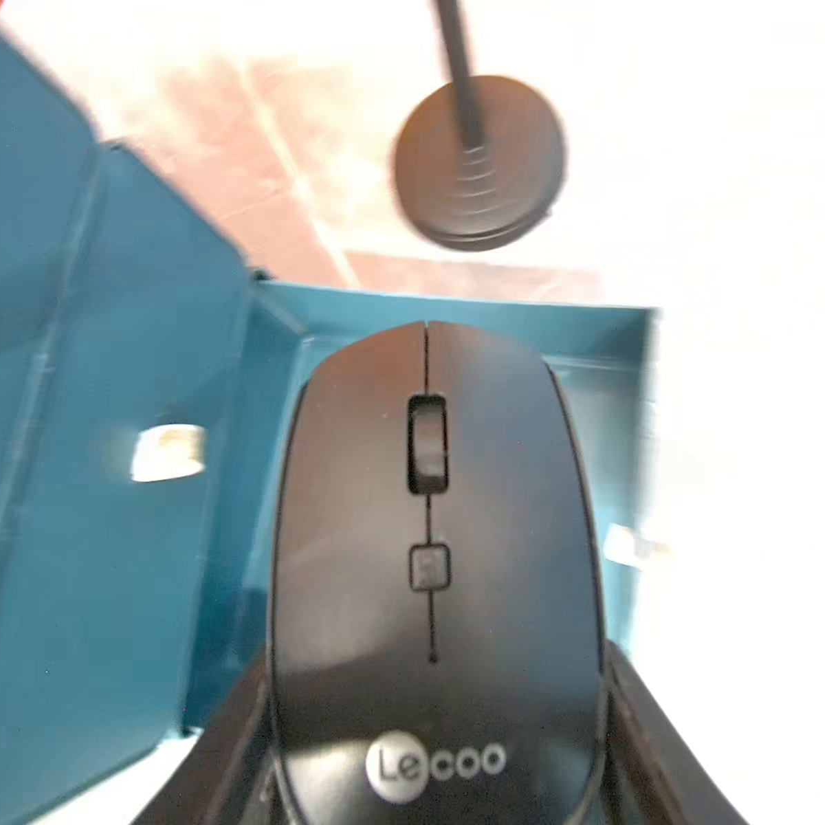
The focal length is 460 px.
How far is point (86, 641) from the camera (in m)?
0.130
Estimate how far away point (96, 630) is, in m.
0.133
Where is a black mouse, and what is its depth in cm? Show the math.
Position in the image: (436, 614)
Opposite edges: (273, 573), (598, 573)
Size in pixels = 598 − 273 = 325 px
True size ≈ 5.3 cm
Distance = focal length × true size ÷ size in pixels = 460 × 5.3 ÷ 325 = 7.5 cm
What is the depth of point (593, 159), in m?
0.291
